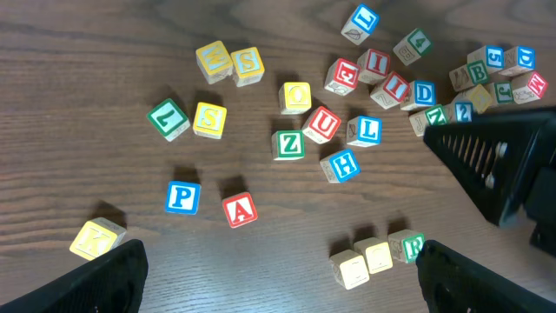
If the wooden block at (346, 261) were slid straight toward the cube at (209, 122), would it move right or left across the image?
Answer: left
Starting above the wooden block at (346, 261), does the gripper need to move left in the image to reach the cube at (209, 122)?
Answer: yes
